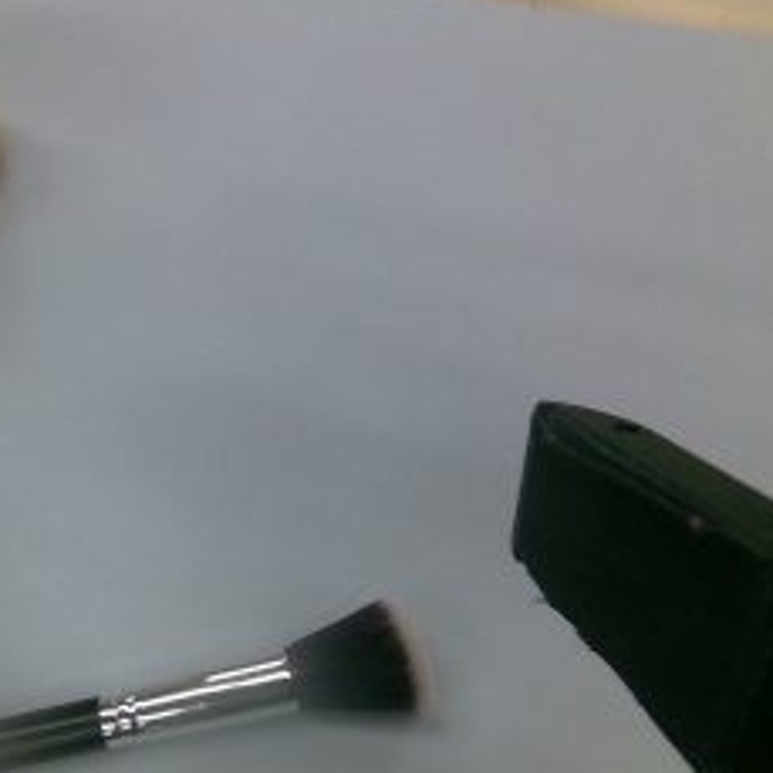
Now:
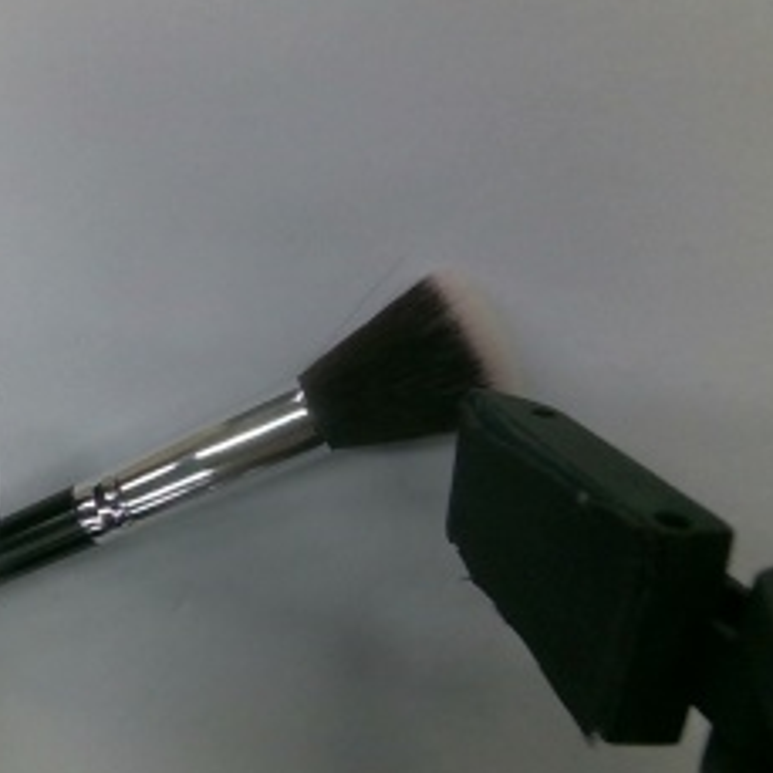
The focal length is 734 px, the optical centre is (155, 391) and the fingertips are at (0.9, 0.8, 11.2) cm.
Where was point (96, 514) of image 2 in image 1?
[113, 721]
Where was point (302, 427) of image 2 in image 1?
[281, 683]
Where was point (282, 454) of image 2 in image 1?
[264, 701]
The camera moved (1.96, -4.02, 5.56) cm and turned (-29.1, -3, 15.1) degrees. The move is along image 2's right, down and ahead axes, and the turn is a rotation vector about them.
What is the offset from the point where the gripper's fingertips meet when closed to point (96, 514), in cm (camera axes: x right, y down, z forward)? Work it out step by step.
Match in image 1: (113, 721)
Lens distortion: small
Without the rotation = (113, 721) rotated by (29.1, 3, -15.1) degrees = (187, 327)
Parallax in y = 327 − 514 = -187 px
Pixels from centre = 327 − 391 = -64 px
Depth = (focal length × move down − pixels from centre × move ahead) ÷ parallax = (734 × (-4.02) − (-64) × 5.56) ÷ (-187) = (-2950.68 − (-355.84)) ÷ (-187) = -2594.84 ÷ (-187) = 13.9 cm
Right of the camera = (x − centre x) × depth ÷ focal length = (96 − 155) × 13.9 ÷ 734 = -1.1 cm
Down from the camera = (y − centre y) × depth ÷ focal length = (514 − 391) × 13.9 ÷ 734 = 2.3 cm
Offset = (right, down, depth) − fingertips = (-1.1, 2.3, 13.9) − (0.9, 0.8, 11.2) = (-2.0, 1.5, 2.7) cm
Would the fingertips close on that exact spot? no
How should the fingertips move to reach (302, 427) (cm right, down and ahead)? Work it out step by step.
Match in image 1: (281, 683)
Lens distortion: small
Without the rotation = (281, 683) rotated by (29.1, 3, -15.1) degrees = (334, 255)
Parallax in y = 255 − 427 = -172 px
Pixels from centre = 255 − 391 = -136 px
Depth = (focal length × move down − pixels from centre × move ahead) ÷ parallax = (734 × (-4.02) − (-136) × 5.56) ÷ (-172) = (-2950.68 − (-756.16)) ÷ (-172) = -2194.52 ÷ (-172) = 12.8 cm
Right of the camera = (x − centre x) × depth ÷ focal length = (302 − 155) × 12.8 ÷ 734 = 2.6 cm
Down from the camera = (y − centre y) × depth ÷ focal length = (427 − 391) × 12.8 ÷ 734 = 0.6 cm
Offset = (right, down, depth) − fingertips = (2.6, 0.6, 12.8) − (0.9, 0.8, 11.2) = (1.7, -0.2, 1.6) cm
Would the fingertips close on that exact spot? maybe
